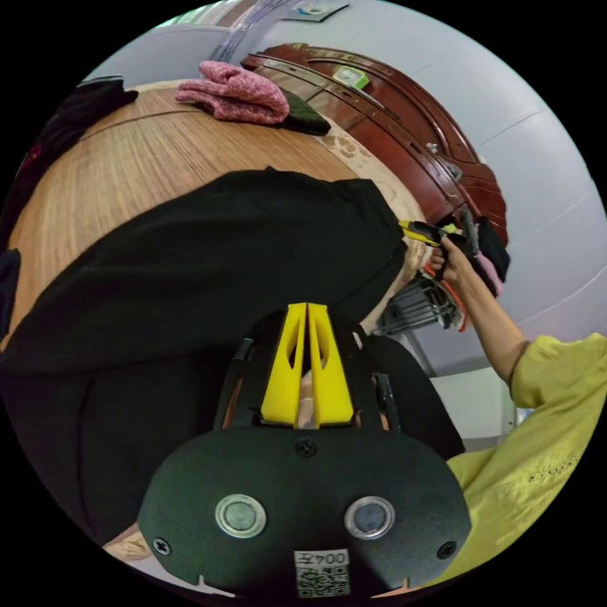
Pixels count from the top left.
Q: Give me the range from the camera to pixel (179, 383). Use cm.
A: approx. 17.8 centimetres
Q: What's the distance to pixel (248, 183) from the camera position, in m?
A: approx. 0.332 metres
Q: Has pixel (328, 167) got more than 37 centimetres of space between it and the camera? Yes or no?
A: yes
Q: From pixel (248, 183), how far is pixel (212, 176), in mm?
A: approx. 106 millimetres
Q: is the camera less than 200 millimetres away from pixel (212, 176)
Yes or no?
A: no
